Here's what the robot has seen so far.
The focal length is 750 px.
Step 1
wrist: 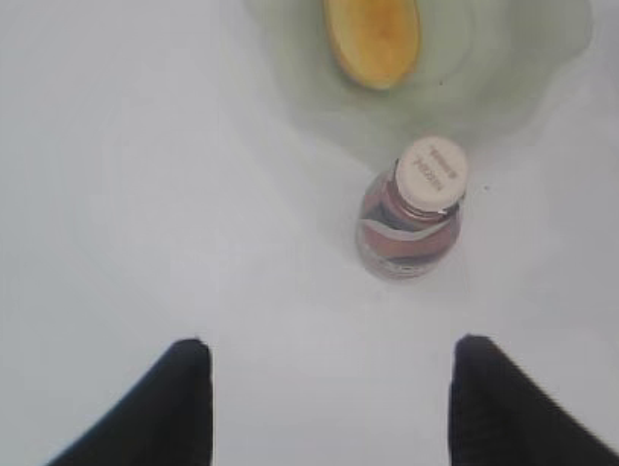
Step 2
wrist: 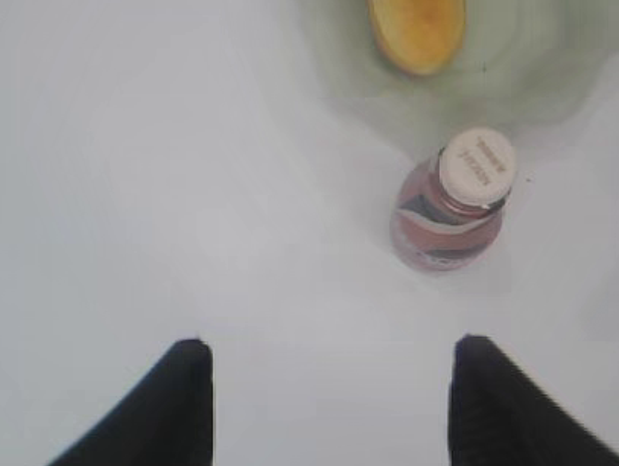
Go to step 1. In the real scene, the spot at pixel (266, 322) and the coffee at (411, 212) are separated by 16.6 cm, point to point.
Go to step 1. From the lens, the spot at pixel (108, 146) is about 50.6 cm away.
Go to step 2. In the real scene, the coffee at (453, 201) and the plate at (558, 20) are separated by 22.5 cm, point to point.
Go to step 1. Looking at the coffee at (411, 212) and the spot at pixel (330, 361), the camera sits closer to the coffee at (411, 212).
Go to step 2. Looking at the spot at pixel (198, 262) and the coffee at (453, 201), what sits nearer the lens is the coffee at (453, 201).
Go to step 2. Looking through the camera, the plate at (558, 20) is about 48.7 cm away.
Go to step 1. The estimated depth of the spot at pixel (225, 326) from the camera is 48.0 cm.
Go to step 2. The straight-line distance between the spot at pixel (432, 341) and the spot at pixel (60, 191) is 25.8 cm.
